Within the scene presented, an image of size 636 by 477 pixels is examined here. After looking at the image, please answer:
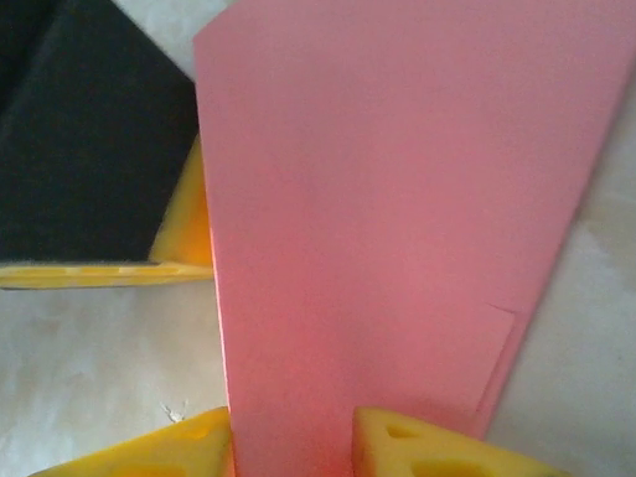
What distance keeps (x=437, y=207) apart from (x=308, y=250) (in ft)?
0.105

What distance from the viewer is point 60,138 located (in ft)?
0.252

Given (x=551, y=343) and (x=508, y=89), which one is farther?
(x=508, y=89)

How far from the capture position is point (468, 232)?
4.29 inches

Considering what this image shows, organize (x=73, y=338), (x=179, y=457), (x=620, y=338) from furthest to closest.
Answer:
(x=73, y=338) → (x=620, y=338) → (x=179, y=457)

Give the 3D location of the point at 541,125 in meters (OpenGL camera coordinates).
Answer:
(0.050, 0.025, -0.112)

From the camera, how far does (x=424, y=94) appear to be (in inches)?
5.02

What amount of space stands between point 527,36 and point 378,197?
0.176ft

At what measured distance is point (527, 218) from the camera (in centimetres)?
10.5

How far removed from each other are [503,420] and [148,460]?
0.064 m

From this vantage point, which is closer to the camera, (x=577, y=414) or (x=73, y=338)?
(x=577, y=414)

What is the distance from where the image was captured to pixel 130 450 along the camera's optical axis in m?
0.071

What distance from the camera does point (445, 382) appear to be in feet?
0.321

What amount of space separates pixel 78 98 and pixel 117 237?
2.4cm

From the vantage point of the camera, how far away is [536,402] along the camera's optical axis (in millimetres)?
91

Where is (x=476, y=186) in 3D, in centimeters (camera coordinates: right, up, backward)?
(3.6, 1.2, -11.2)

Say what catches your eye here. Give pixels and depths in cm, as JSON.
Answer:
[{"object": "paper plane", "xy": [397, 169], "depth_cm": 12.2}]

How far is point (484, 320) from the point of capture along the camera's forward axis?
0.329 ft
